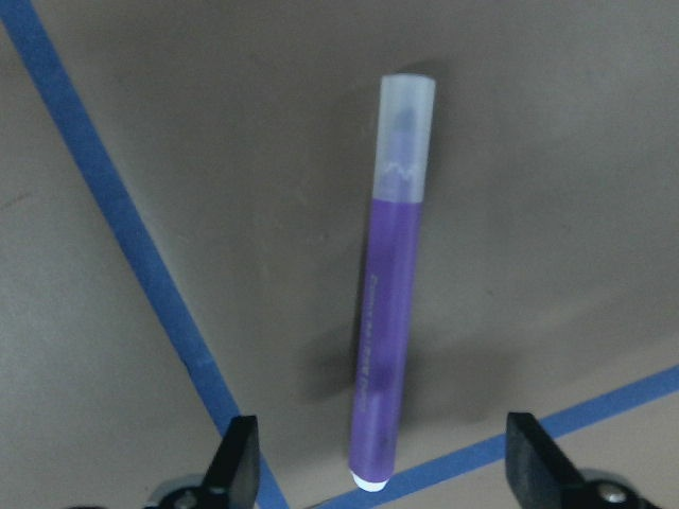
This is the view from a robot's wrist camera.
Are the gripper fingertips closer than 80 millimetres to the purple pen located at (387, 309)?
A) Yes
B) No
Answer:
A)
